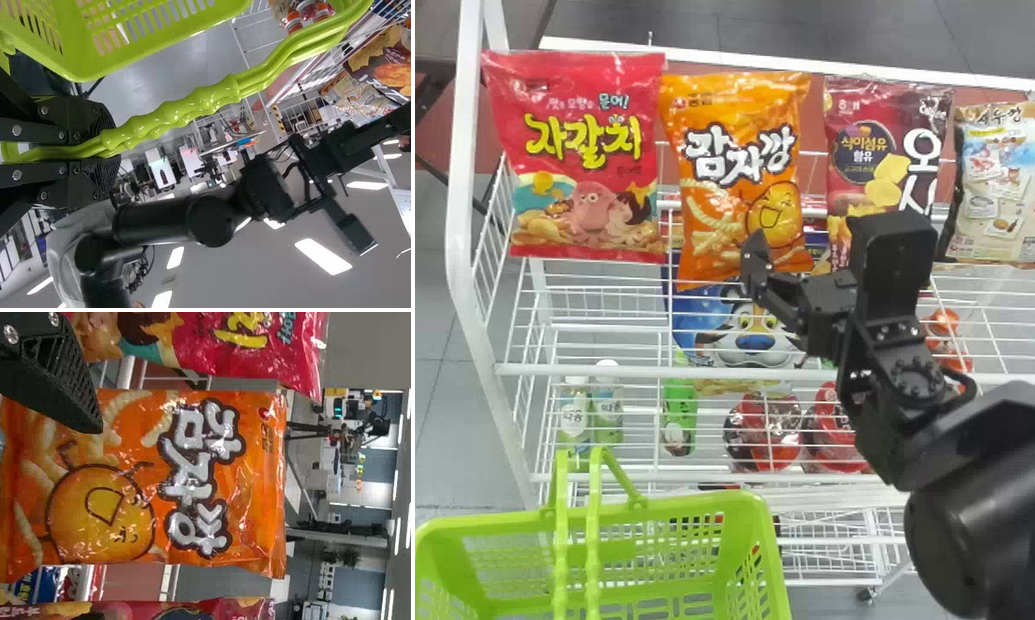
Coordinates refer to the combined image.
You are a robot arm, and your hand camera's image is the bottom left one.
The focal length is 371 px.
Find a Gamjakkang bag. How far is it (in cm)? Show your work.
Pixel: (147, 486)
Opposite edges: (1, 485), (285, 484)
Apparent span = √((285 − 1)² + (485 − 484)²) = 284 px
Actual span ≈ 21.5 cm
Distance from the camera = focal length × actual span / apparent span = 371 × 21.5 / 284 = 28.1 cm
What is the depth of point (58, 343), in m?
0.122
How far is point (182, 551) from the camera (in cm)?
29.3
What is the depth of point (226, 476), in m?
0.287
